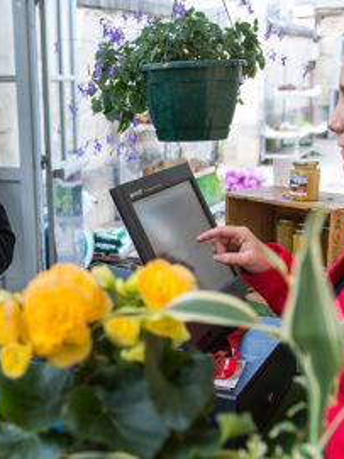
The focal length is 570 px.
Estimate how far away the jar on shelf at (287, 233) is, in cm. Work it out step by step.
Endpoints: (293, 220), (288, 252)
Actual size: about 11.8 cm
Size in the image = sqrt((293 - 288)^2 + (252 - 220)^2) = 32 px
Distance from the camera = focal length * actual size / size in the image = 570 * 11.8 / 32 = 210.2 cm
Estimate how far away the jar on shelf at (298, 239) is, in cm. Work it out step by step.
Endpoints: (300, 223), (294, 255)
Actual size: about 10.9 cm
Size in the image = sqrt((300 - 294)^2 + (255 - 223)^2) = 33 px
Distance from the camera = focal length * actual size / size in the image = 570 * 10.9 / 33 = 188.3 cm
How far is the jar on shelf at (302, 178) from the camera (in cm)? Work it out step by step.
Endpoints: (304, 159), (304, 201)
Actual size: about 14.2 cm
Size in the image = 201 - 159 = 42 px
Distance from the camera = focal length * actual size / size in the image = 570 * 14.2 / 42 = 192.7 cm
